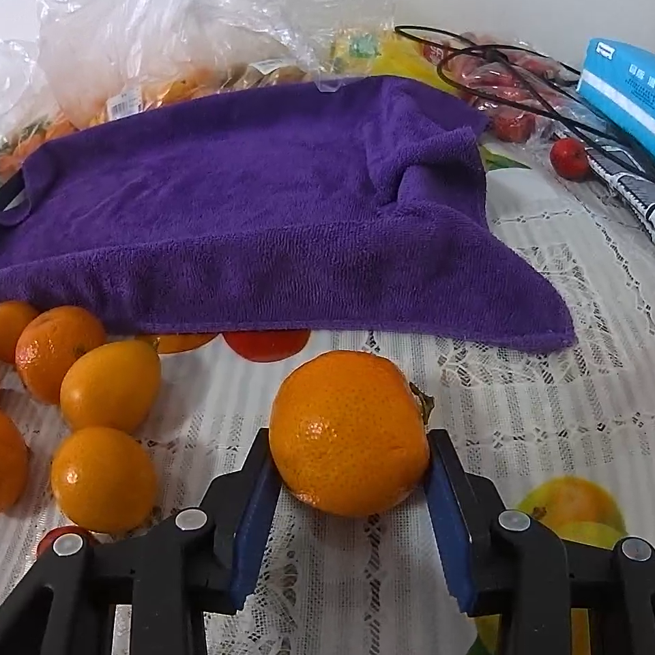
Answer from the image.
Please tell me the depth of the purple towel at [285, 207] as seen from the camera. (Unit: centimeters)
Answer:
Somewhere near 21.4 centimeters.
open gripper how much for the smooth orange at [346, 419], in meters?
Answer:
0.038 meters or so.
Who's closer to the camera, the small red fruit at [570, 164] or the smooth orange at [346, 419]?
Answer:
the smooth orange
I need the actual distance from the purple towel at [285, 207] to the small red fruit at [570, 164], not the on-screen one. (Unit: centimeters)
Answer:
17.7 centimeters or so.
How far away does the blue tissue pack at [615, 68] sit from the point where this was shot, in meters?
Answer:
Roughly 0.216 meters.
